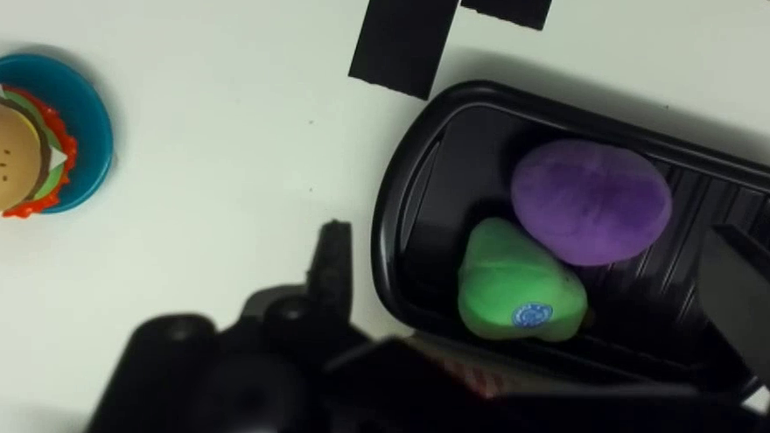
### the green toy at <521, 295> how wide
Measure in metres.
It measures about 0.066 metres.

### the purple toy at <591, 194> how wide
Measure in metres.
It measures about 0.081 metres.

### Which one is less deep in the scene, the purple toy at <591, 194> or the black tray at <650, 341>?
Should be the purple toy.

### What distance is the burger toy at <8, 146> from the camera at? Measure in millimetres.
352 millimetres from the camera.

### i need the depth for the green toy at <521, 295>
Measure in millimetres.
It's roughly 338 millimetres from the lens.

